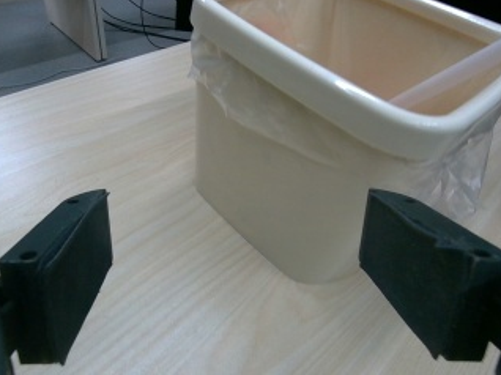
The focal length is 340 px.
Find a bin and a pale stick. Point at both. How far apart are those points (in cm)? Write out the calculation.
Bin: at (287, 177), depth ≈ 19.3 cm
Pale stick: at (468, 68), depth ≈ 20.8 cm
Offset in the image plane ≈ 13.4 cm
Depth offset = 20.8 - 19.3 = 1.5 cm
Straight-line distance = sqrt(offset in the image plane^2 + depth offset^2) = sqrt(13.4^2 + 1.5^2) = 13.5 cm
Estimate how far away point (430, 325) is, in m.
0.071
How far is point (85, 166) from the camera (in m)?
0.299
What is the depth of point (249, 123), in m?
0.185
